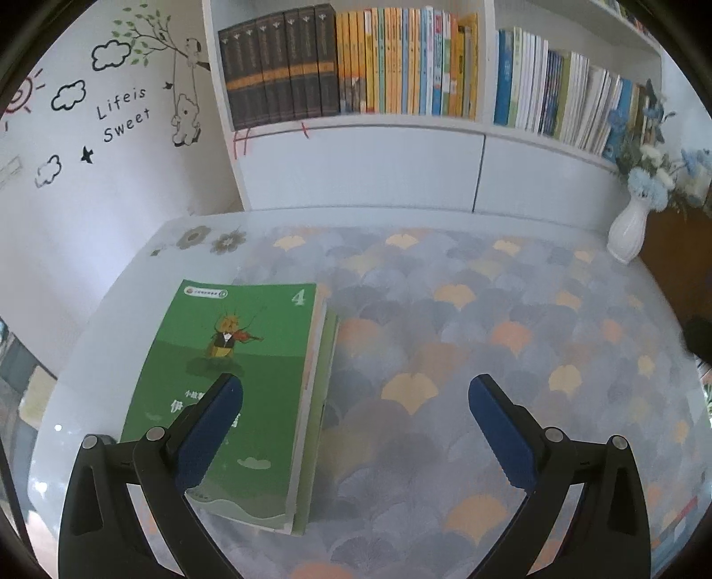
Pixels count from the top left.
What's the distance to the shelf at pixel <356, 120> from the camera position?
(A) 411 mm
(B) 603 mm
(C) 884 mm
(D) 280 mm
(A) 411 mm
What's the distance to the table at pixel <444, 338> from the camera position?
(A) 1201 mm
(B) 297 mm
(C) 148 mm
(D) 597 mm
(B) 297 mm
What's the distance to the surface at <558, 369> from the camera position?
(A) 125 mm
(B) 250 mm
(B) 250 mm
